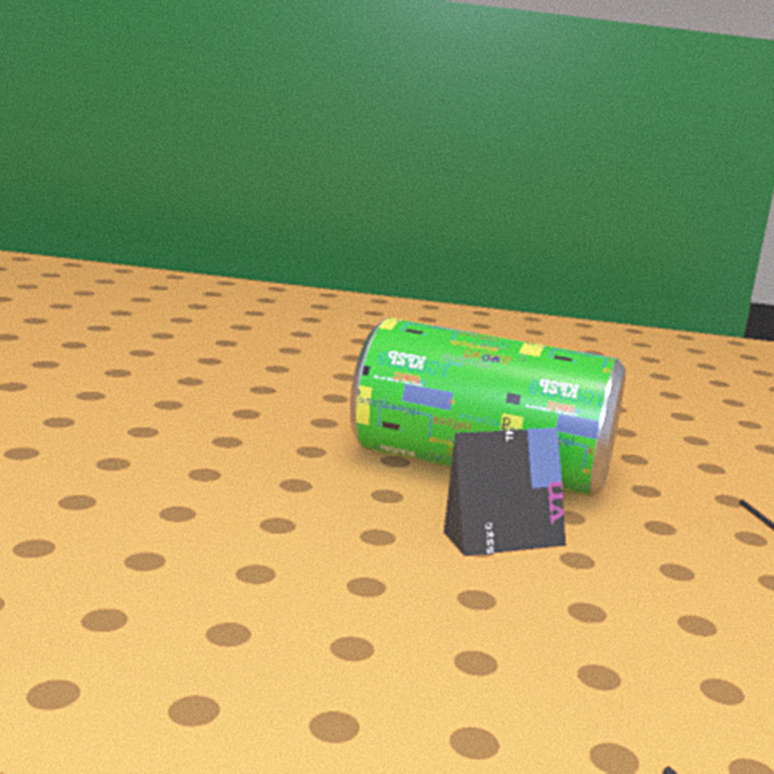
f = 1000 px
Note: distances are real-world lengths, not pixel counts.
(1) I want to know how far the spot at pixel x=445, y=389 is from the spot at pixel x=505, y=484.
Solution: 0.062 meters
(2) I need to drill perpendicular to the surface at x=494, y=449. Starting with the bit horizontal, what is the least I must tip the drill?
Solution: 26 degrees
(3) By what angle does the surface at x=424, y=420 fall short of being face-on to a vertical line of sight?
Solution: 86 degrees
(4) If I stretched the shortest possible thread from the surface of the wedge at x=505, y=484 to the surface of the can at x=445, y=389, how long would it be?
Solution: 0.015 meters
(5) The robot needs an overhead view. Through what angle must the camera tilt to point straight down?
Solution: 72 degrees
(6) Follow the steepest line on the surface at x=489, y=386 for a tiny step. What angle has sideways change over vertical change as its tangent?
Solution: 33 degrees
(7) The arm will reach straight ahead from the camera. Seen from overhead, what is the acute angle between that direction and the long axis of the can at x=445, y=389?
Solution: 73 degrees
